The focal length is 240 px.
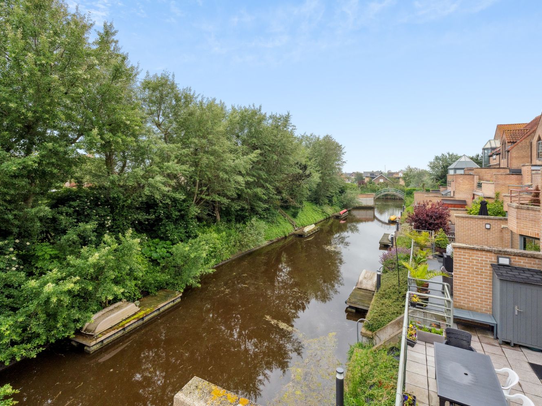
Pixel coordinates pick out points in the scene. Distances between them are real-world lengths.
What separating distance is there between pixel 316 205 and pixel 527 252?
29.3 meters

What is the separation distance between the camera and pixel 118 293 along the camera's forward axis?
7740 mm

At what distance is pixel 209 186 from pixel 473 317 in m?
13.3

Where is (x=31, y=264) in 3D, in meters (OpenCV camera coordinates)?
(-7.73, 1.99, 7.59)

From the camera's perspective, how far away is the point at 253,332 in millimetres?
8690

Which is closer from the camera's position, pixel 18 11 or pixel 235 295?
pixel 18 11

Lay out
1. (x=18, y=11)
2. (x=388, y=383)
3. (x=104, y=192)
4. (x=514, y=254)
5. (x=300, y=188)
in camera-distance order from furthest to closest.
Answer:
(x=300, y=188), (x=104, y=192), (x=18, y=11), (x=514, y=254), (x=388, y=383)

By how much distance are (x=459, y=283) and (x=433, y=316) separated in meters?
1.09

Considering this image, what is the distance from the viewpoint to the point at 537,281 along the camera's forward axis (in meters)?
4.95

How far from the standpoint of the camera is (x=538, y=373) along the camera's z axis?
4332mm

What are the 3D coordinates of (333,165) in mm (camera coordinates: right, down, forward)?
(8911, -5460, 34775)

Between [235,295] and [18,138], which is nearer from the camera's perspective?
[18,138]

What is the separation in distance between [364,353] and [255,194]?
49.3 feet

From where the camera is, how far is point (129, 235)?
29.1 ft

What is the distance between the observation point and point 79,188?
10.7 metres

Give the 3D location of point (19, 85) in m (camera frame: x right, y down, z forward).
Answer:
(-7.48, -3.48, 6.98)

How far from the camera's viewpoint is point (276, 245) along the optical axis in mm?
20573

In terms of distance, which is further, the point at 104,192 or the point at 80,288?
the point at 104,192

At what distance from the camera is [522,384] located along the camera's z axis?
4096 millimetres

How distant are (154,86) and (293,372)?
568 inches

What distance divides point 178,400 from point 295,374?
5.25m

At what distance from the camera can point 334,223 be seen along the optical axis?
102 ft

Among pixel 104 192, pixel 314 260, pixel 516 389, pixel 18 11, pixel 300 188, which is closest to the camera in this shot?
pixel 516 389
